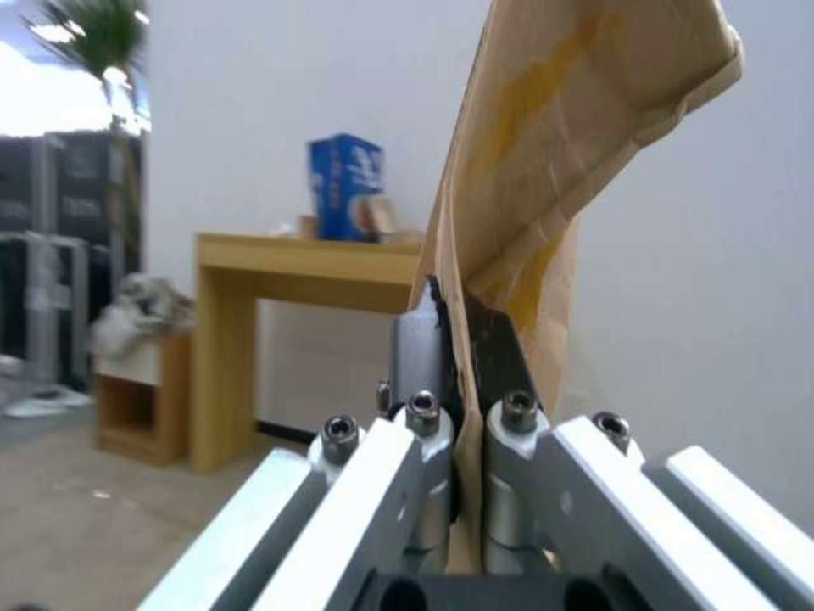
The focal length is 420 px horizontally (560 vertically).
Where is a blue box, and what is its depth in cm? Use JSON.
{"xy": [346, 164], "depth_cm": 163.4}
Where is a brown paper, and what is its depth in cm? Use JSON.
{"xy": [581, 81], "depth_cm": 15.2}
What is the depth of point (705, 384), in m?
1.619
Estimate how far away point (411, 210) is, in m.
1.949
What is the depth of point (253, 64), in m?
2.211
